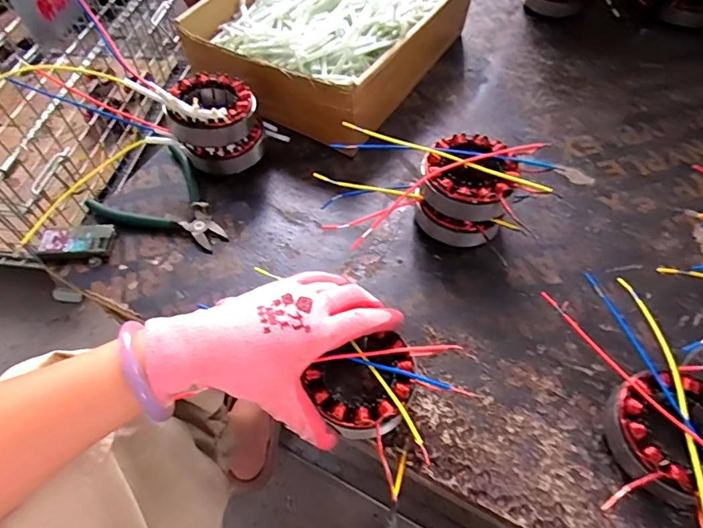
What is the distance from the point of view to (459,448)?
0.348 metres

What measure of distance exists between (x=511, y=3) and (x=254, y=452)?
30.97 inches

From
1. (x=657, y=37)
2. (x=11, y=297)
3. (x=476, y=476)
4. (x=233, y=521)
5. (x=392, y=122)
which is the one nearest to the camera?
(x=476, y=476)

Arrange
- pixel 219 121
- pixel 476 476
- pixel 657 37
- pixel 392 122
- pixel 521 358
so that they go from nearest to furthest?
pixel 476 476
pixel 521 358
pixel 219 121
pixel 392 122
pixel 657 37

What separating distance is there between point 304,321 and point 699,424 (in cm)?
29.6

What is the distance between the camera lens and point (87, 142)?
3.326 feet

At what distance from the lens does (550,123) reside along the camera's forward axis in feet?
1.833

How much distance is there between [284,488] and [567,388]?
24.62 inches

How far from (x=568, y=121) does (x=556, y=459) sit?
0.403 m

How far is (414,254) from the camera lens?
17.70 inches

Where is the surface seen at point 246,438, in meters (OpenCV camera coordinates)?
(-0.155, 0.256, 0.676)

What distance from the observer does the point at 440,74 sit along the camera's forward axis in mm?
611

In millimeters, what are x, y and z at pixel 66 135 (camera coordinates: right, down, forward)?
(-593, -267, 957)

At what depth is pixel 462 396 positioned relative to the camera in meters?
0.371

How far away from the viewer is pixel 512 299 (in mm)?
423

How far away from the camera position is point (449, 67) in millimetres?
619

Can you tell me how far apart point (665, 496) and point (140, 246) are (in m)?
0.485

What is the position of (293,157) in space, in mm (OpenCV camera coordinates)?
(-66, -122, 523)

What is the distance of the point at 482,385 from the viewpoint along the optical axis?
0.375 metres

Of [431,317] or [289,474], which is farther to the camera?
[289,474]

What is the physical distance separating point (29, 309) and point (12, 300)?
4.6 centimetres

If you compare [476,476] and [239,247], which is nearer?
[476,476]

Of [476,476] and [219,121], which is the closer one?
[476,476]
